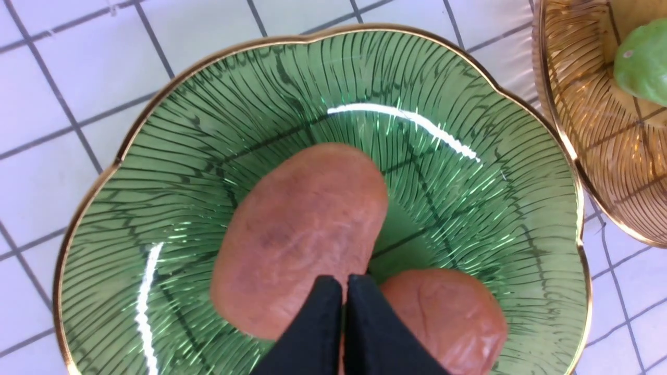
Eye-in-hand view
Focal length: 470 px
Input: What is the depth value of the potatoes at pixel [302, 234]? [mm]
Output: 175
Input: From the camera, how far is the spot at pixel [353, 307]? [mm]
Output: 98
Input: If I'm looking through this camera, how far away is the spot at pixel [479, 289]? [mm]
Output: 217
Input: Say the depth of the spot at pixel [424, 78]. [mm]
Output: 230
